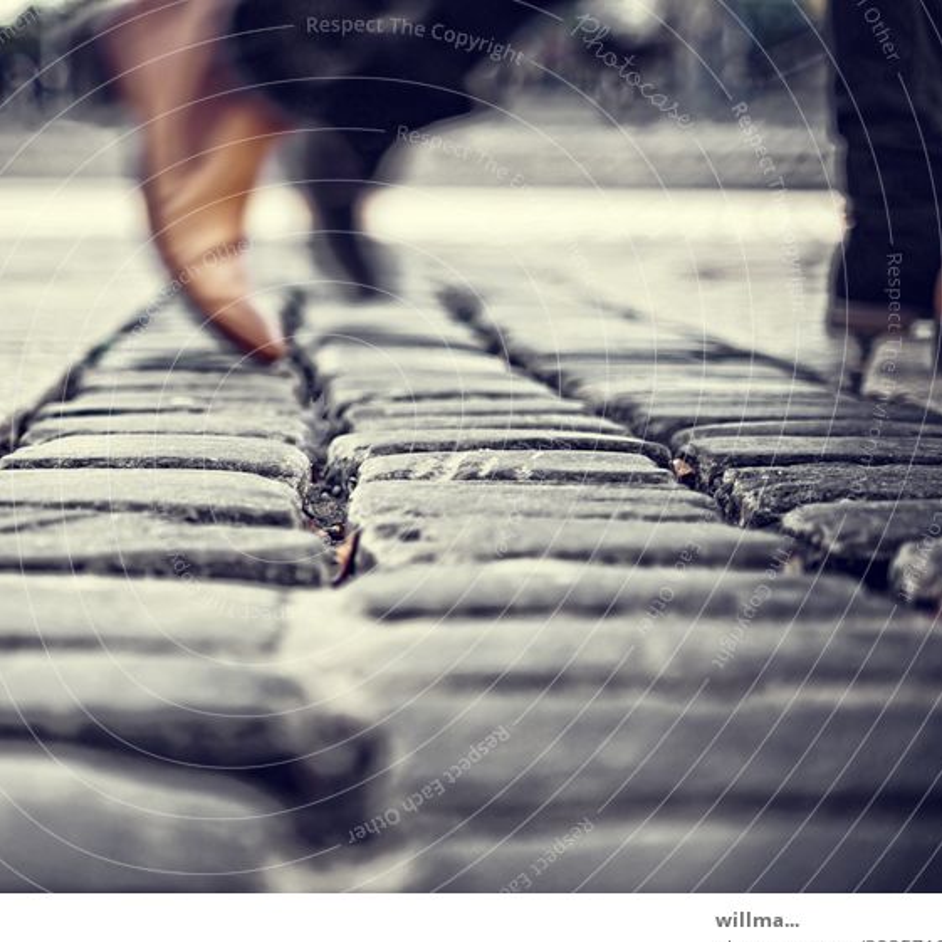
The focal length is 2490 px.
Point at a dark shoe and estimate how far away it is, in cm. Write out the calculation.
Position in the image: (343, 205)
Edge pixels: (334, 131), (358, 298)
Span in pixels = sqrt((358 - 334)**2 + (298 - 131)**2) = 169 px
Physical span ~ 17.0 cm
Distance = focal length * physical span / span in pixels = 2490 * 17.0 / 169 = 250.5 cm
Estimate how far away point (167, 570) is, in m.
1.408
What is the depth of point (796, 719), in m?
1.257
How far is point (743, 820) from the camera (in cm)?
120.6
